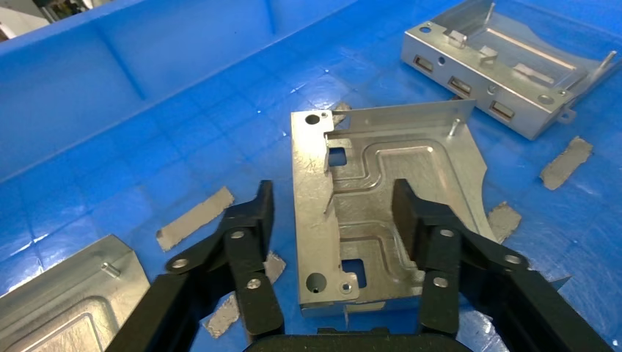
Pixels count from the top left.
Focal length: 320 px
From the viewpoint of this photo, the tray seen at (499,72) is 29 cm away.
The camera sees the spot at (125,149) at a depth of 33 cm.
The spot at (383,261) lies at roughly 20 cm from the camera.
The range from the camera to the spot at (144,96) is 35 cm.
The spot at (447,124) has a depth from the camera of 25 cm.
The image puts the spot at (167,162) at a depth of 31 cm.
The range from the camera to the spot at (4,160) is 30 cm.
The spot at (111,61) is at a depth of 31 cm.
